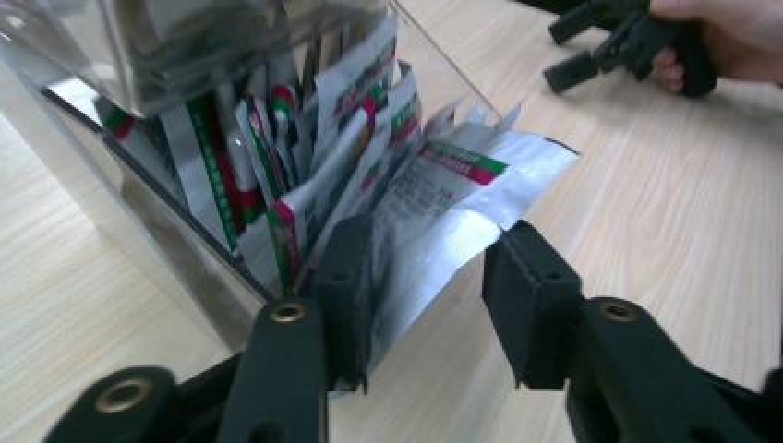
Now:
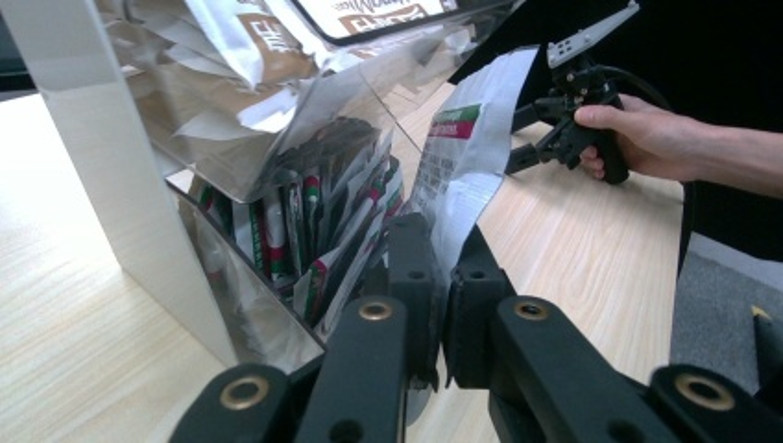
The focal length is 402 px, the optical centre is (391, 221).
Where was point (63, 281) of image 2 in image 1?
[31, 244]
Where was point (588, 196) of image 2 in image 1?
[661, 114]
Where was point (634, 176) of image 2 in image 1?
[722, 85]
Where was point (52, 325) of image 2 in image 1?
[16, 295]
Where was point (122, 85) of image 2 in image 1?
out of view
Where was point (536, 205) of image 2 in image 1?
[594, 129]
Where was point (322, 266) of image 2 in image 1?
[287, 210]
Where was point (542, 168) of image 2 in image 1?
[600, 84]
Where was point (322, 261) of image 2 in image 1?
[286, 203]
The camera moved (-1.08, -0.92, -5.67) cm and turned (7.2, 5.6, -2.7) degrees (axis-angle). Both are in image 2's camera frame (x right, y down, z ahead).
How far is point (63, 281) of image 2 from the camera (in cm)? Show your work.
Same point in image 1: (31, 244)
Lens distortion: small
With the camera's turn undone = (31, 244) rotated by (-7.2, -5.6, 2.7) degrees = (-55, 280)
Parallax in x = -55 - 63 = -118 px
Pixels from centre = -55 - 391 = -446 px
Depth = (focal length × move right - pixels from centre × move ahead) / parallax = (402 × (-1.08) - (-446) × (-5.67)) / (-118) = (-434.16 - 2528.82) / (-118) = -2962.98 / (-118) = 25.1 cm
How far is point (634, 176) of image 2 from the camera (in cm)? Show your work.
Same point in image 1: (722, 85)
Lens distortion: small
With the camera's turn undone = (722, 85) rotated by (-7.2, -5.6, 2.7) degrees = (657, 160)
Parallax in x = 657 - 634 = 23 px
Pixels from centre = 657 - 391 = 266 px
Depth = (focal length × move right - pixels from centre × move ahead) / parallax = (402 × (-1.08) - 266 × (-5.67)) / 23 = (-434.16 - (-1508.22)) / 23 = 1074.06 / 23 = 46.7 cm
